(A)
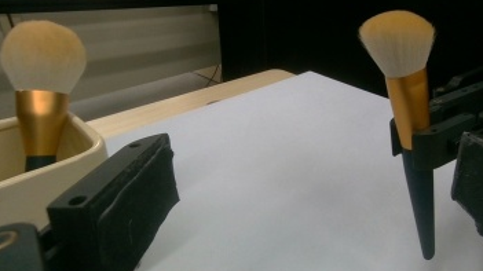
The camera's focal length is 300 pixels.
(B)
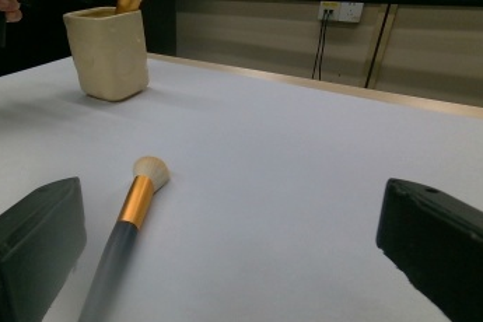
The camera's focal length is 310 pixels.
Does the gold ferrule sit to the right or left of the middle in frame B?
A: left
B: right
A: left
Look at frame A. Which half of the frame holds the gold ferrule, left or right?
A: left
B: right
A: left
